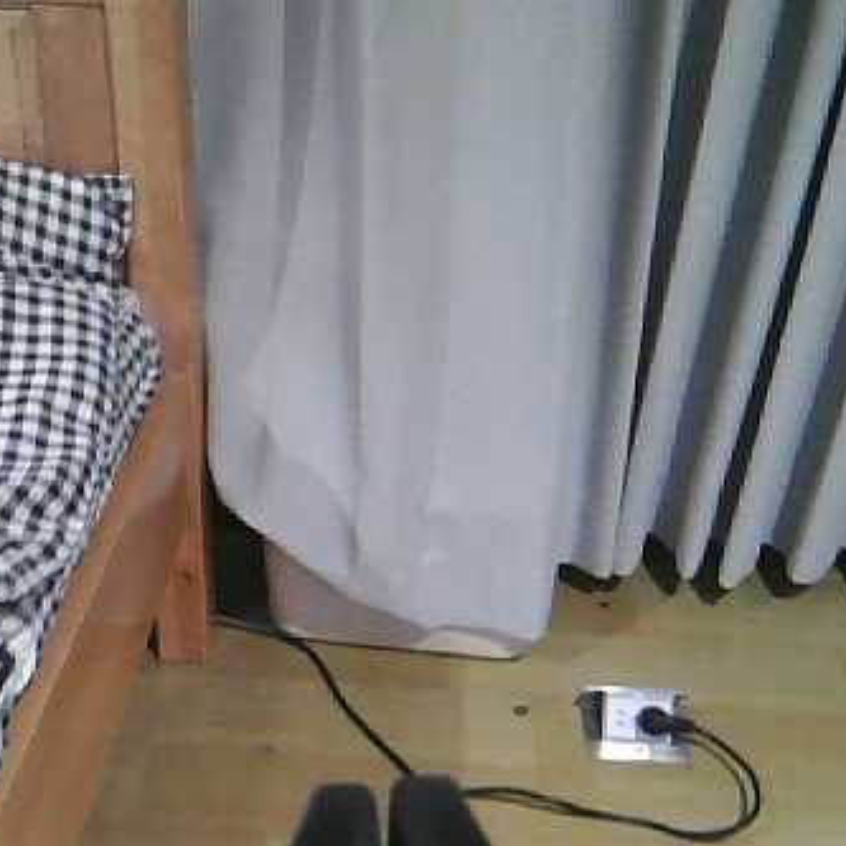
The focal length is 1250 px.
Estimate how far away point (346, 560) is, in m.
1.414
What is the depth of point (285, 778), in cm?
137.6
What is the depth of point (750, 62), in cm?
131.3
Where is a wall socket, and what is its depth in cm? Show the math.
Location: (608, 707)
Edge pixels: (632, 687), (632, 760)
Size in the image = 760 - 687 = 73 px
Physical size ≈ 8.9 cm
Distance = focal length · physical size / size in the image = 1250 · 8.9 / 73 = 152.4 cm
